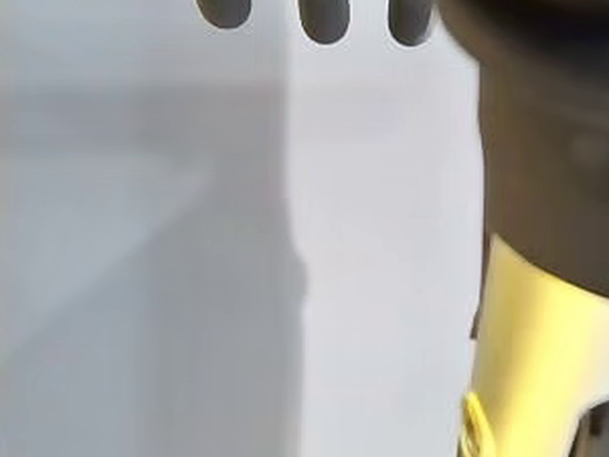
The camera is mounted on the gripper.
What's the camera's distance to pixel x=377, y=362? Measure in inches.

23.7

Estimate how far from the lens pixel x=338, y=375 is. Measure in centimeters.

59.4

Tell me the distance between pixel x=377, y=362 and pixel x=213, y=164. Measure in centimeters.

25.0

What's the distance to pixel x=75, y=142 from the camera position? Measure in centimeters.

59.4

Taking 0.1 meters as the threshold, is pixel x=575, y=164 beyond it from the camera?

Nope

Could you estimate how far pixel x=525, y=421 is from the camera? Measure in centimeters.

9.0

